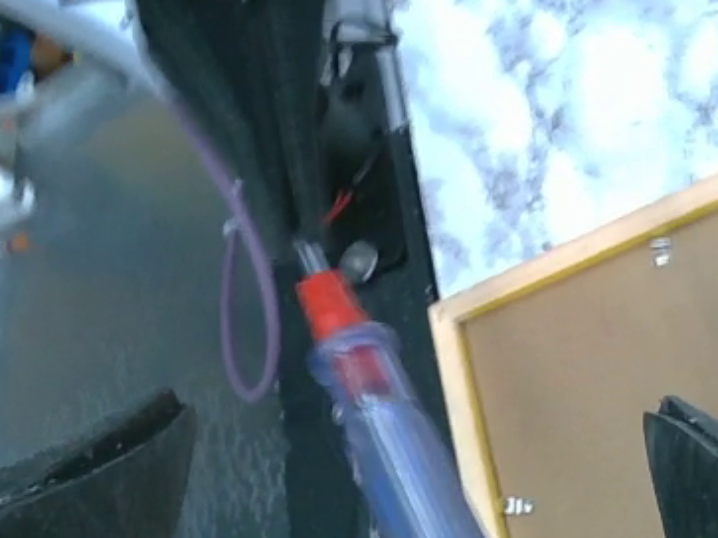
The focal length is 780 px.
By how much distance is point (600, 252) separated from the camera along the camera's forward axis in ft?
1.320

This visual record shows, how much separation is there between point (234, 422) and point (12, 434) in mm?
274

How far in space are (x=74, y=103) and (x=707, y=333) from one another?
73.2 cm

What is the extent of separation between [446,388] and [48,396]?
1.365 ft

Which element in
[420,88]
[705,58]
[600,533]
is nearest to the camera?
[600,533]

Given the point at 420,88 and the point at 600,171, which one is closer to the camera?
the point at 600,171

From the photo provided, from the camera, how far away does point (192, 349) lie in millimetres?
601

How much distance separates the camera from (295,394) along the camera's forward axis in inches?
20.37

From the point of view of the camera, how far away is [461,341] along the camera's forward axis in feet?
1.433

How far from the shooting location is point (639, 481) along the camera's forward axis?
34.9 cm

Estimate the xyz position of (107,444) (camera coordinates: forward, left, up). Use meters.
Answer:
(0.120, 0.038, -0.027)

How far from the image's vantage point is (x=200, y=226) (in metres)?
0.654

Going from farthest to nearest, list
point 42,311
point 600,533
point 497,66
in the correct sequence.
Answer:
1. point 42,311
2. point 497,66
3. point 600,533

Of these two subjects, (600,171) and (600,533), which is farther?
(600,171)

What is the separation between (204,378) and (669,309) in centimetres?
34.3

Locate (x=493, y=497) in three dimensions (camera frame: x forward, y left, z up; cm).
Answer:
(38.7, -6.9, -11.7)

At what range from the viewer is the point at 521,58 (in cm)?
51.5

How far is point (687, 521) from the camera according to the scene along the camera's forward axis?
113 mm

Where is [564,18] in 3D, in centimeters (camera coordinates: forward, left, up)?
(50.5, -13.5, 16.4)

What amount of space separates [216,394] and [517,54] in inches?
12.41

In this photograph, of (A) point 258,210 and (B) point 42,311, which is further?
(B) point 42,311

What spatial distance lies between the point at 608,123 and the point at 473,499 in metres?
0.232

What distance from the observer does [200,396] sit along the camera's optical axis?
1.883 ft
